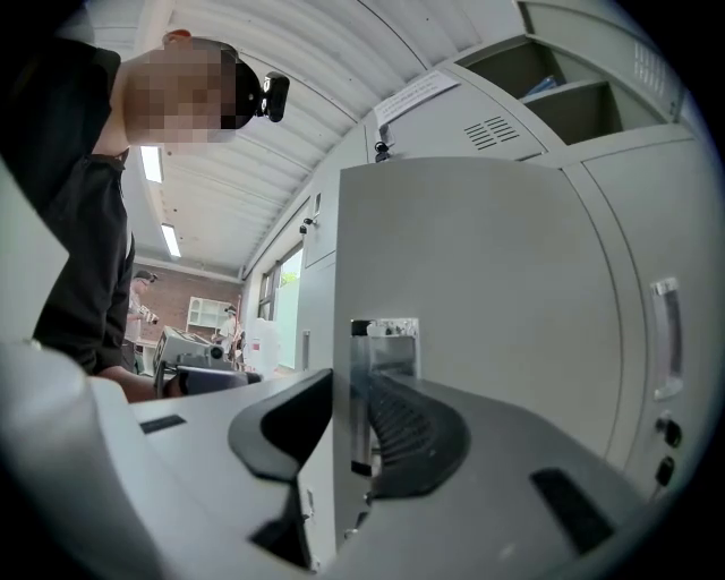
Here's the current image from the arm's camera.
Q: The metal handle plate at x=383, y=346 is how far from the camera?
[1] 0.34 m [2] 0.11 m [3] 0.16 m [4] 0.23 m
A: 2
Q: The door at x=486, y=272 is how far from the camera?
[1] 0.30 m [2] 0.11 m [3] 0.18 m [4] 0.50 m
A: 2
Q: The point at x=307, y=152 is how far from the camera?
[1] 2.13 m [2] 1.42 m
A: 2
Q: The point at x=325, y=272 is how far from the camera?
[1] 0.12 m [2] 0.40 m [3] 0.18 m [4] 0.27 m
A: 2
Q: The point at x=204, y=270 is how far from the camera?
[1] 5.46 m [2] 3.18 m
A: 2
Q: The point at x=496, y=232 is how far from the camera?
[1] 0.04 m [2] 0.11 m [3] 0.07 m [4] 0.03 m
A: 2
